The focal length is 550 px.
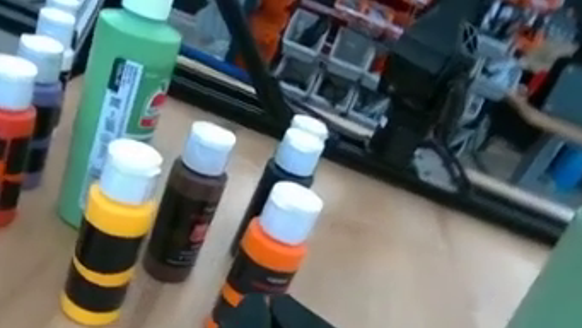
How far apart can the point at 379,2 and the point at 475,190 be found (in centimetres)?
168.8

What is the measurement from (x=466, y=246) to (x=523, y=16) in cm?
172.5

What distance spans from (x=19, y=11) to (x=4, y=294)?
47.4 centimetres

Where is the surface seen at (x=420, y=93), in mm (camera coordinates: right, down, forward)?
(132, -72, 613)

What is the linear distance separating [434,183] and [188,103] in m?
0.289

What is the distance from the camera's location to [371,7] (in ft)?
7.426

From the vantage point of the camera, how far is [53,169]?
395 millimetres

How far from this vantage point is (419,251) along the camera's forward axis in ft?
1.708

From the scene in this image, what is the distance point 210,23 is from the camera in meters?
2.680

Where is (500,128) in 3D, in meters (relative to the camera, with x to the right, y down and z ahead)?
(1.293, -0.206, 3.734)

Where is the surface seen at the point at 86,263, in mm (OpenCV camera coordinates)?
(-101, 49, 261)

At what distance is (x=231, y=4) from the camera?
59.1 centimetres

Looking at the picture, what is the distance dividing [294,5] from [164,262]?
2.239m

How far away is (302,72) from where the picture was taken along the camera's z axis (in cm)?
231.3

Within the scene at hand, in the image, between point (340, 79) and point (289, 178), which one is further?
point (340, 79)

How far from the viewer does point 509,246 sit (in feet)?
2.042

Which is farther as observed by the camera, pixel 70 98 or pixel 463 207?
pixel 463 207

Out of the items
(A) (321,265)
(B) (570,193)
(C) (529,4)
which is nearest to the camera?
(A) (321,265)

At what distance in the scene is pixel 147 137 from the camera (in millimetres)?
335

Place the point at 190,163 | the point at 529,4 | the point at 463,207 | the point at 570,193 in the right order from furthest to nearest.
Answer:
the point at 570,193
the point at 529,4
the point at 463,207
the point at 190,163

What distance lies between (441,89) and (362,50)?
1.737 m

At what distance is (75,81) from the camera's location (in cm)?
56.0

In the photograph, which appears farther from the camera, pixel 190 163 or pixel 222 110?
pixel 222 110
